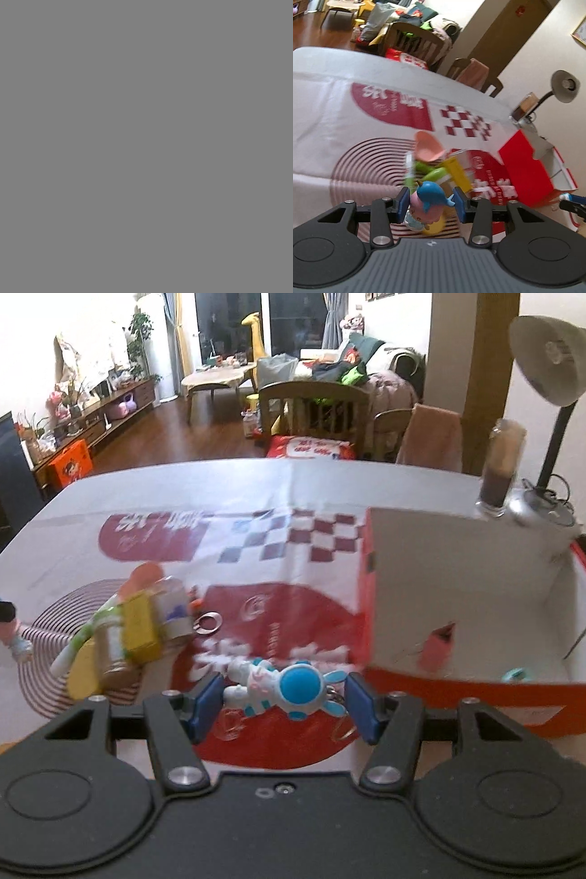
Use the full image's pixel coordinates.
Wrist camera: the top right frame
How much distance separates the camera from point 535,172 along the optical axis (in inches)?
15.14

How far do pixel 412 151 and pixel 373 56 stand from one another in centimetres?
41.4

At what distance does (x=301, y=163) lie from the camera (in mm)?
199

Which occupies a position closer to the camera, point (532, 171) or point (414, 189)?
point (414, 189)

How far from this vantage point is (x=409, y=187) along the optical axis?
0.844 ft

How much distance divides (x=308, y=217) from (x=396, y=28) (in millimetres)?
1293

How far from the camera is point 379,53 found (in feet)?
3.82

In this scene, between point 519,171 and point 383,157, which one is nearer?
point 383,157

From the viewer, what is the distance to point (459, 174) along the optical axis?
300 millimetres

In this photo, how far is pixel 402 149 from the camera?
1.075ft

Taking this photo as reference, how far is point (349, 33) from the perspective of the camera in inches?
83.75

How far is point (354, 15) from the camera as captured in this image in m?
2.20

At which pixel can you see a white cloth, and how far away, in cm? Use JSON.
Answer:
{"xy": [298, 126], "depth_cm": 22.8}

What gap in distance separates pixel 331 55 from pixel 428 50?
1.12 m

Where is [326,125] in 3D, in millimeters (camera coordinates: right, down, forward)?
(-212, -41, 265)

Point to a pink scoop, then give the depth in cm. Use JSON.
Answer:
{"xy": [428, 146], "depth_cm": 35.6}

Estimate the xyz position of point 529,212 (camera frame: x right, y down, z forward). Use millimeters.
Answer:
(51, 36, 79)

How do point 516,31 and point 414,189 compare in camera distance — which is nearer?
point 414,189

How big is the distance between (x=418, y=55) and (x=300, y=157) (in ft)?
5.32
